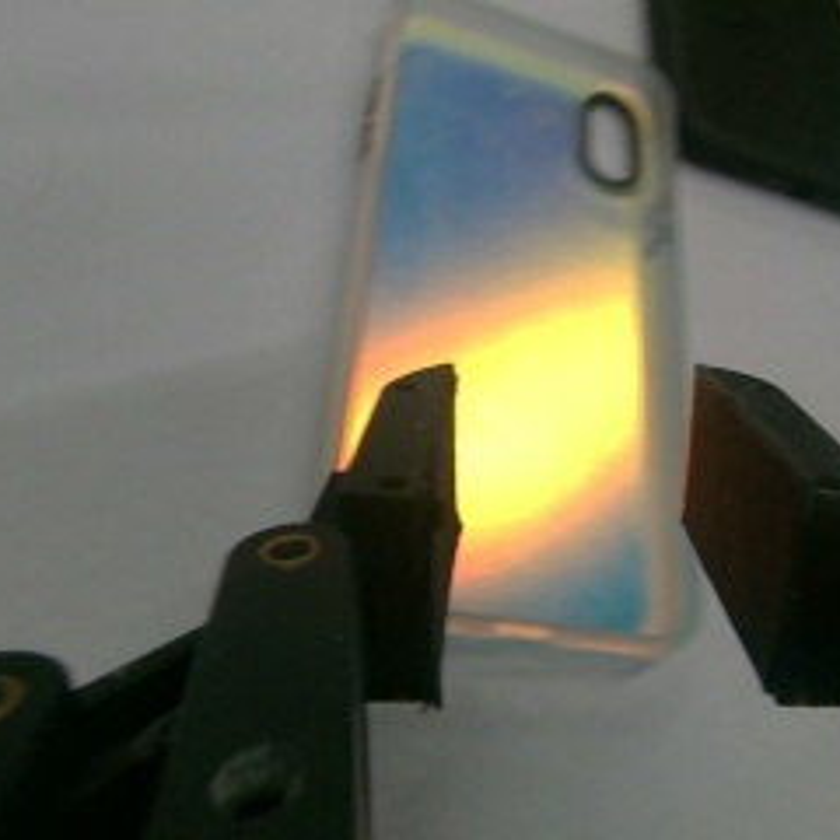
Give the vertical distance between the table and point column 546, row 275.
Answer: Around 0.0 centimeters.
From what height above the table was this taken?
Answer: Around 13.0 centimeters.
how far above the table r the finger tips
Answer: Around 3.8 centimeters.
